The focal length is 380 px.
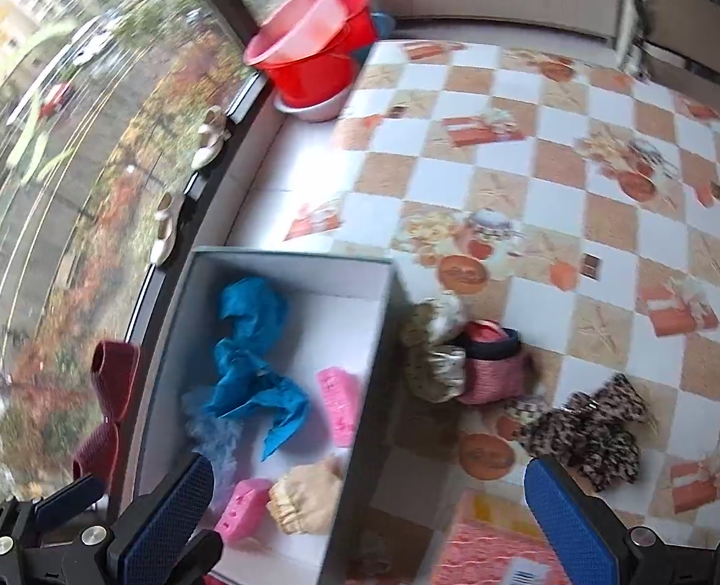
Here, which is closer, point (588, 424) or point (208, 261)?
point (588, 424)

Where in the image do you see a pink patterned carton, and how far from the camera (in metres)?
(485, 584), 0.141 metres

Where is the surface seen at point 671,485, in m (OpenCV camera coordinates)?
(0.293, 0.166, 0.225)

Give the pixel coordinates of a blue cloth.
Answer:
[253, 363]

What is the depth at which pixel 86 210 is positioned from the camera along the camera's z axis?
929 mm

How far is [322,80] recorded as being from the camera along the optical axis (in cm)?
113.7

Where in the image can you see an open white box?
[363, 454]

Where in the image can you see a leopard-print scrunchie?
[589, 430]

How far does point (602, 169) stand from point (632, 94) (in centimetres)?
16.5

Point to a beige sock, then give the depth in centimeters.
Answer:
(305, 500), 28.4 centimeters

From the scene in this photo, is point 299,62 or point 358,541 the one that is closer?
point 358,541

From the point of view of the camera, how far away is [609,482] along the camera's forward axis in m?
0.230

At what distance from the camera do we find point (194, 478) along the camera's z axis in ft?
0.291

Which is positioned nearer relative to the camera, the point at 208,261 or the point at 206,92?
the point at 208,261

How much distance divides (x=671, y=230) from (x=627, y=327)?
0.138 metres

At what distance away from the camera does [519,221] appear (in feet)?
1.190

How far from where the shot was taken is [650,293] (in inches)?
11.64

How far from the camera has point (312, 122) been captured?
4.314 feet

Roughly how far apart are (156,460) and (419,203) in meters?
0.383

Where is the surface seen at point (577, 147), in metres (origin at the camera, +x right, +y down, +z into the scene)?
(0.253, -0.183, 0.372)

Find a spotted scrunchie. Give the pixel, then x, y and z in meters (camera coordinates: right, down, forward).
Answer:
(434, 350), at (0.058, 0.045, 0.289)

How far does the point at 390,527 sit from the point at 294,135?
1.335 meters

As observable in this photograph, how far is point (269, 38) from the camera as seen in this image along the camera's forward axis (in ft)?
3.633
